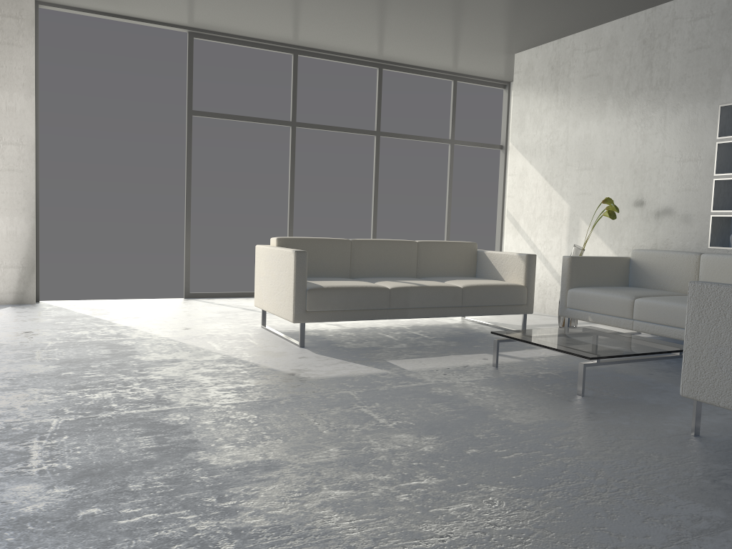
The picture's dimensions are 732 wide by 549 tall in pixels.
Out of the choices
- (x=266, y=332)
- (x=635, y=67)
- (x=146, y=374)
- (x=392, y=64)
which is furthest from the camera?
(x=392, y=64)

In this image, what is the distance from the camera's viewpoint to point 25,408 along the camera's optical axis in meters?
2.46

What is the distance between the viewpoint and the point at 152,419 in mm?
2376

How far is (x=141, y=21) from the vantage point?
5.59m

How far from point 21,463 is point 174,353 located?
1651 mm

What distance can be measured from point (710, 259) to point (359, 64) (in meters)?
3.98

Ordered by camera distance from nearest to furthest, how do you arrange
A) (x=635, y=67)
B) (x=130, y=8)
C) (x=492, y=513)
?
(x=492, y=513)
(x=635, y=67)
(x=130, y=8)

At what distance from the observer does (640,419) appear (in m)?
2.62

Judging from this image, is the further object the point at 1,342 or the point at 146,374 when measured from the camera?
the point at 1,342

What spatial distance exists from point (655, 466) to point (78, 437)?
76.2 inches

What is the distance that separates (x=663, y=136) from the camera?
4772 mm

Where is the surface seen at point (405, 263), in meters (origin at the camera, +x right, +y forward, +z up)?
(0.30, 4.82, 0.08)

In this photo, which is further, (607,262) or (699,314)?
(607,262)

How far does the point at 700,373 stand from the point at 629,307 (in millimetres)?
1773

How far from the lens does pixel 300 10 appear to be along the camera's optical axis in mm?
5212

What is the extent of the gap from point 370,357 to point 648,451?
1.71m

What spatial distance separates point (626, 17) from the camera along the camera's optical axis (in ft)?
16.6

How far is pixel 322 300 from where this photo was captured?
387cm

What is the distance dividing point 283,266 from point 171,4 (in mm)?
2702

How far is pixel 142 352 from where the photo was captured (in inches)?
140

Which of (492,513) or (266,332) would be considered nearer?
(492,513)

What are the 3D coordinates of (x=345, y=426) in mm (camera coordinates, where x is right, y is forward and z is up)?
(-77, 2384, -571)

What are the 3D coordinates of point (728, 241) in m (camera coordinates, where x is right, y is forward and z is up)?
(2.59, 4.53, 0.24)
